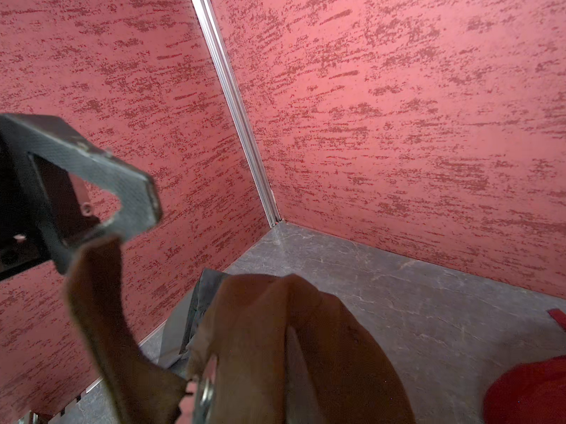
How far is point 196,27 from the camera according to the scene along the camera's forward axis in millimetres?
605

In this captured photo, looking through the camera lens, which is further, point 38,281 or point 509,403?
point 38,281

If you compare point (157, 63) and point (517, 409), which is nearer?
point (517, 409)

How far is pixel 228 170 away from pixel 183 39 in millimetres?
330

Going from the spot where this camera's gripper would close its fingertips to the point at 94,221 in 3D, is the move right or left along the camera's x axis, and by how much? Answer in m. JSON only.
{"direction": "left", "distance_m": 0.096}

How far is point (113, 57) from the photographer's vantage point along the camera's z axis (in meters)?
0.50

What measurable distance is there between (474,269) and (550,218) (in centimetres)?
15.3

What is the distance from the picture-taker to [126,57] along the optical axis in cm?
51.5

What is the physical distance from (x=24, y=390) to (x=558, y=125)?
1.00m

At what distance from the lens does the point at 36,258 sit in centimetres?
11.7

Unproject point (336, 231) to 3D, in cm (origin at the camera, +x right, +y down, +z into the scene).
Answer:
(15.6, 5.4, 70.6)

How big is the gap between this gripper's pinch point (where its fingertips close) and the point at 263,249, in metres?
0.65

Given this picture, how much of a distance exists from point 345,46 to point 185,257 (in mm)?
617

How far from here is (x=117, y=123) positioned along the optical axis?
52.4cm

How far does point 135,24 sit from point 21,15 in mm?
185

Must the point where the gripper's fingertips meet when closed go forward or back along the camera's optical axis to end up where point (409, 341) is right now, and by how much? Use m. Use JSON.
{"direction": "forward", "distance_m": 0.309}

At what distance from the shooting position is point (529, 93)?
0.30 meters

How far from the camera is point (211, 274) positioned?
21.20 inches

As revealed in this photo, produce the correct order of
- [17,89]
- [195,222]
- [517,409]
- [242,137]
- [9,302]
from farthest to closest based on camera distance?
1. [242,137]
2. [195,222]
3. [9,302]
4. [17,89]
5. [517,409]

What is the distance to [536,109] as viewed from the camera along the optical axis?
12.08 inches

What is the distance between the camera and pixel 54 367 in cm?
51.8

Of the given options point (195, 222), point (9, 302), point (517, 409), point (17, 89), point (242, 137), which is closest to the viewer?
point (517, 409)

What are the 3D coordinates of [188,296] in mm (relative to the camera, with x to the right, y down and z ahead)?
(-220, 181, 550)

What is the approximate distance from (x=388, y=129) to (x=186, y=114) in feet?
1.62

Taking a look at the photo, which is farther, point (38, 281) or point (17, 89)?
point (38, 281)

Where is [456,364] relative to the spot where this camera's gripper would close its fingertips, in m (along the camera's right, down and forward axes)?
(0.254, 0.162, 0.266)

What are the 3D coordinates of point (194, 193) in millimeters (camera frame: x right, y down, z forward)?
(-252, -50, 672)
